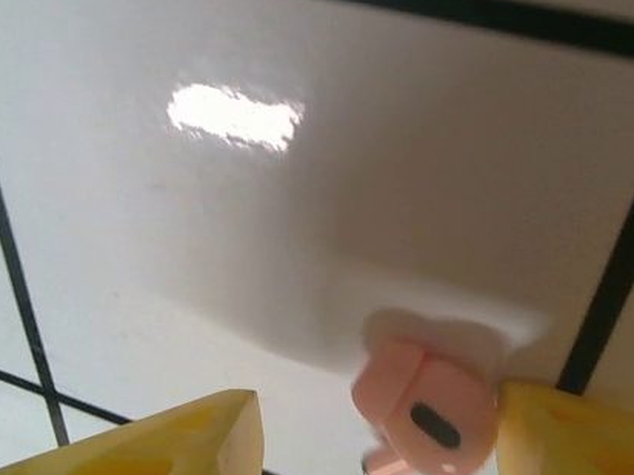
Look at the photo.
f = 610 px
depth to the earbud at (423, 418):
0.09 m
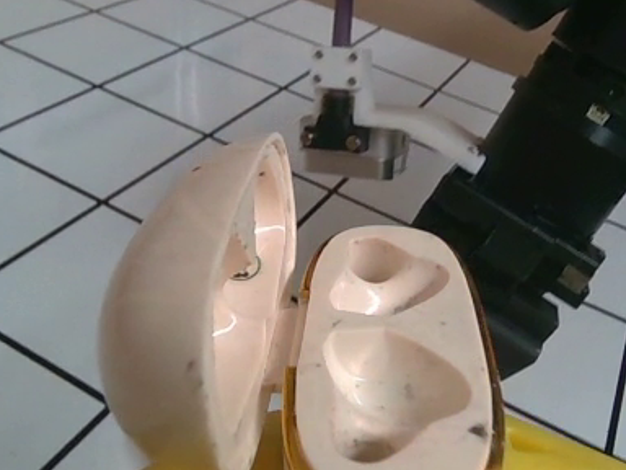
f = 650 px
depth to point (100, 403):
0.28 m
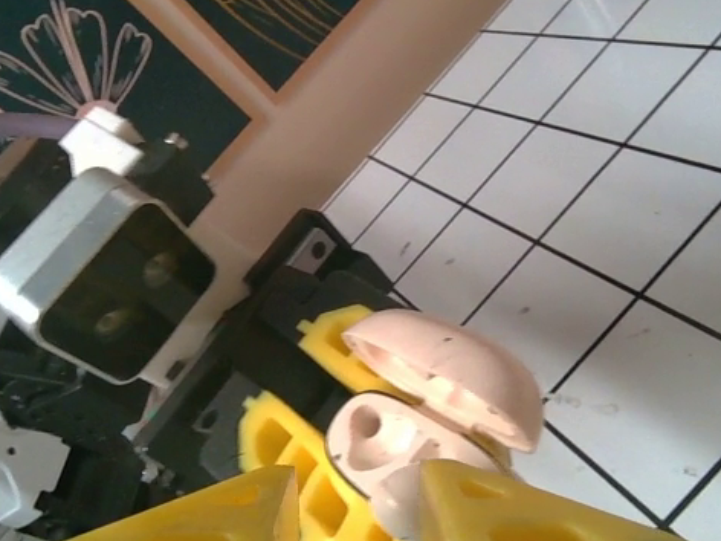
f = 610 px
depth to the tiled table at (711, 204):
0.39 m
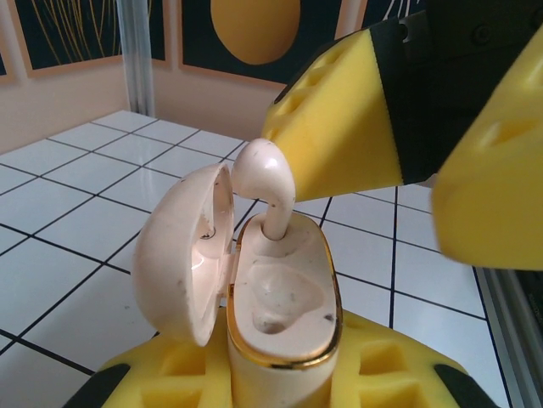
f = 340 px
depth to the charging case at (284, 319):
0.07 m
